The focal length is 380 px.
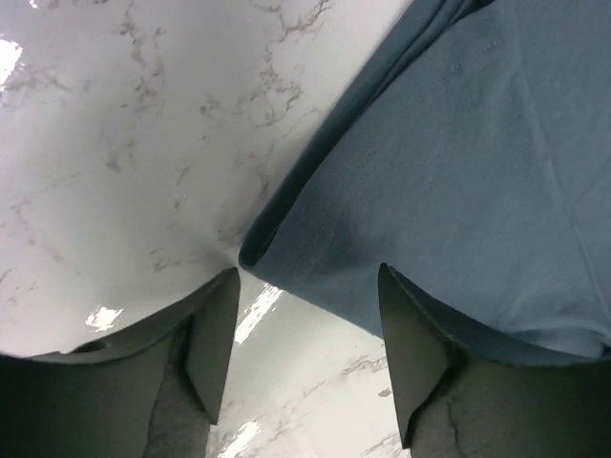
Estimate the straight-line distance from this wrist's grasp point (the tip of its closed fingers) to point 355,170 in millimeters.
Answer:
49

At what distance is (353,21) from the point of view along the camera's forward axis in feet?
0.439

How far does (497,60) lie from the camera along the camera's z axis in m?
0.174

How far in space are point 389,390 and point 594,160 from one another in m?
0.207

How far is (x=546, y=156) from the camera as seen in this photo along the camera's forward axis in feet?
0.726

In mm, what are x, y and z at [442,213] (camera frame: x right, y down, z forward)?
(69, -9, 195)

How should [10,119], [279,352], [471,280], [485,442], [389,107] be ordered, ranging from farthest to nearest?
[471,280], [279,352], [389,107], [10,119], [485,442]

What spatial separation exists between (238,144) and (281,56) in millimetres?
33

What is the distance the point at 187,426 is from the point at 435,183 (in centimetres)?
15.0

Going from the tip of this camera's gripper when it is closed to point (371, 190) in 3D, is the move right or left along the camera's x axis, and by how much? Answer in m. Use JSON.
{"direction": "right", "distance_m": 0.029}

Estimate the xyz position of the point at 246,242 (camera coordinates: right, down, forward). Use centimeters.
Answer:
(-2.5, 0.5, 14.8)

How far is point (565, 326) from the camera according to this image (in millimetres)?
317

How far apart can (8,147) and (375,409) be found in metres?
0.236

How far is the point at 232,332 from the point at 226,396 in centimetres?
6.0

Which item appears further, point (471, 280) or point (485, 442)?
point (471, 280)

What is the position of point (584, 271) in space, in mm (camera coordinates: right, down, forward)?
(228, 34, 308)

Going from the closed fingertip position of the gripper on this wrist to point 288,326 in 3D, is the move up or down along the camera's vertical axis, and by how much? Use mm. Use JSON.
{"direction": "down", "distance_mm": 27}

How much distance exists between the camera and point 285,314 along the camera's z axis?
17.3 centimetres

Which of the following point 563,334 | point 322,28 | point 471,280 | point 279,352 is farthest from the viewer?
point 563,334

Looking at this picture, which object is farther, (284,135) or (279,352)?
(279,352)

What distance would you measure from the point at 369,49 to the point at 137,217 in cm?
10.4

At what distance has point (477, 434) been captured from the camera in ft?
0.209

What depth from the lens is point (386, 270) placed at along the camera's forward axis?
0.139 metres

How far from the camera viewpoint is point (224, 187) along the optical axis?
0.445 feet

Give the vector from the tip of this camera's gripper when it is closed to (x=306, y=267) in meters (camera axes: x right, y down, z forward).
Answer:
(0.000, -0.002, 0.018)

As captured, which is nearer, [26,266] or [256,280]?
[26,266]

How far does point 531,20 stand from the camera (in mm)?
174
